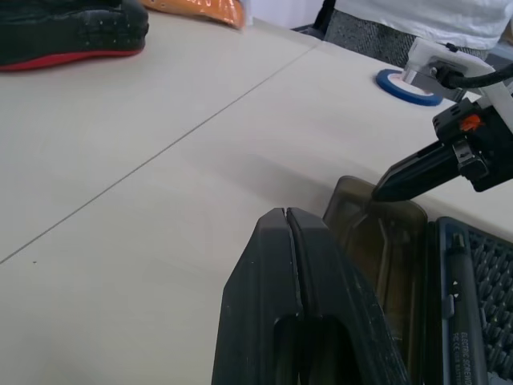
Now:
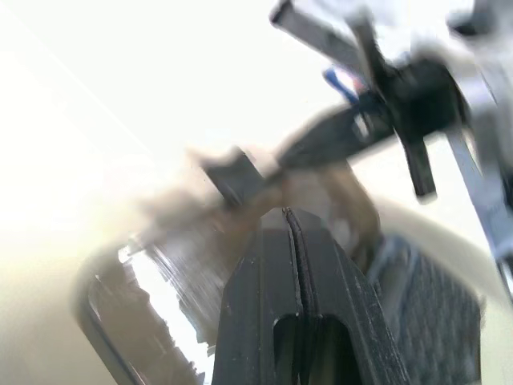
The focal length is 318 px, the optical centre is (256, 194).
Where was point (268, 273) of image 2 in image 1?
on the gripper
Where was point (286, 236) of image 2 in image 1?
on the gripper
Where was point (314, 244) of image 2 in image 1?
on the gripper
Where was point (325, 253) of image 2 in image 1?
on the gripper
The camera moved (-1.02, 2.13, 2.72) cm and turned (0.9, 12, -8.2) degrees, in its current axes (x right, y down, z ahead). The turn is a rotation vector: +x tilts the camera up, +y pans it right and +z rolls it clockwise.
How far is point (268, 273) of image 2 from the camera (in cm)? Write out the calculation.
Same point in image 1: it moves with the camera, so can't triangulate
Estimated depth ≈ 6.5 cm
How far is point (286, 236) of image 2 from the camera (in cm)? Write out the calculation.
Same point in image 1: it moves with the camera, so can't triangulate
Estimated depth ≈ 7.5 cm
